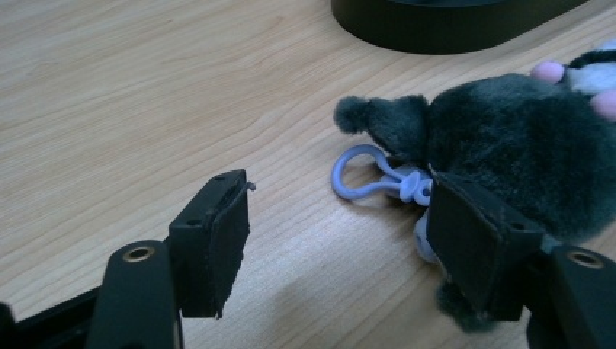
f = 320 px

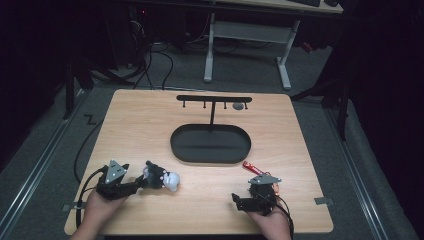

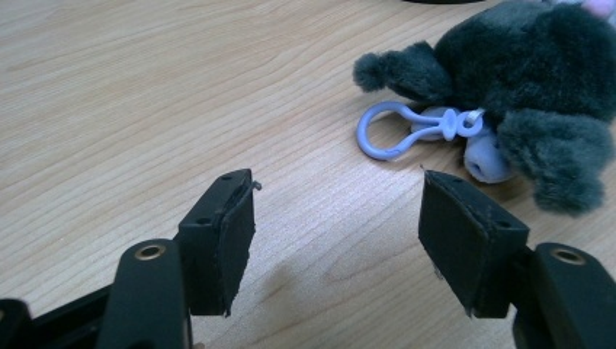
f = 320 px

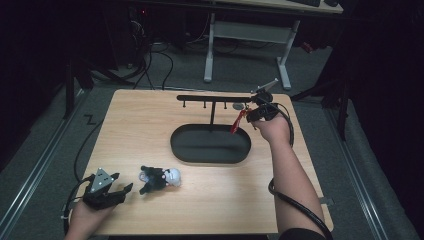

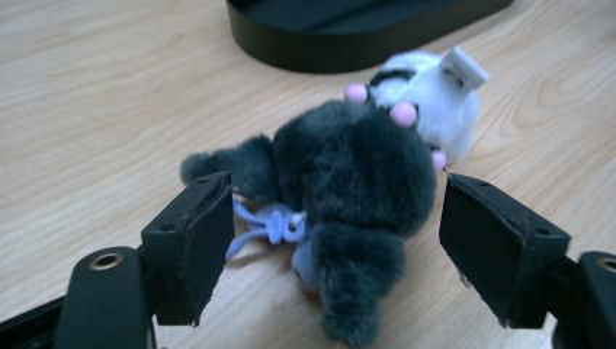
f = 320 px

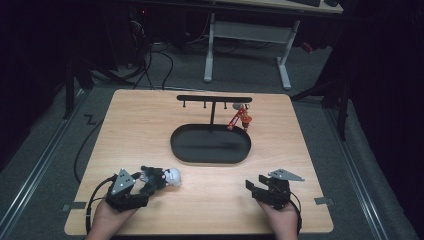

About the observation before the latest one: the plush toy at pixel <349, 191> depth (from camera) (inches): 4.3
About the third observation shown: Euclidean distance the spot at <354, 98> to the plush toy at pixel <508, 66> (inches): 2.9
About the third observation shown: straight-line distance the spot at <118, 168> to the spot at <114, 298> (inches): 4.5
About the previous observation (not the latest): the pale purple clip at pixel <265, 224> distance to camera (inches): 5.1
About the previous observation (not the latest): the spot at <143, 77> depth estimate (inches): 8.6
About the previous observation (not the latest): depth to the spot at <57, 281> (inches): 5.2
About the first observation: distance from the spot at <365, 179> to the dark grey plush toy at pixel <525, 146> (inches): 2.6
